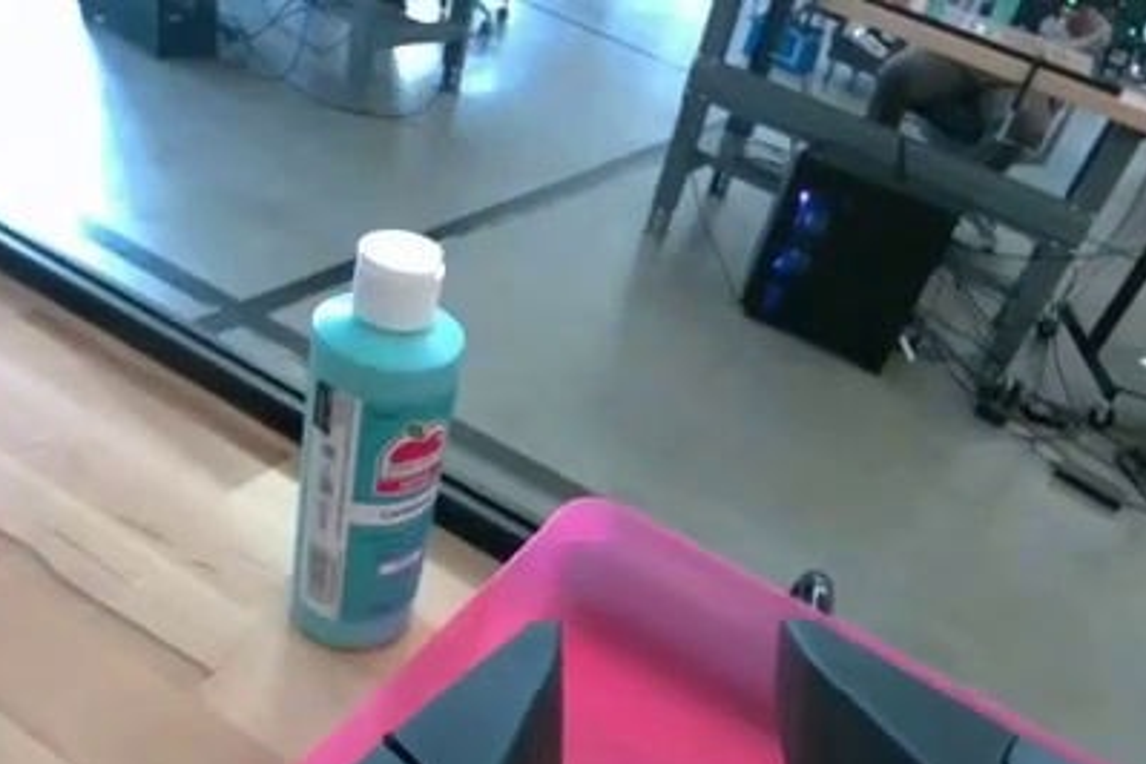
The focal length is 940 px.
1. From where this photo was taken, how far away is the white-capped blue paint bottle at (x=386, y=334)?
29.6 centimetres.
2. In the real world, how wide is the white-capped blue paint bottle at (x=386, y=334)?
4.8 centimetres.
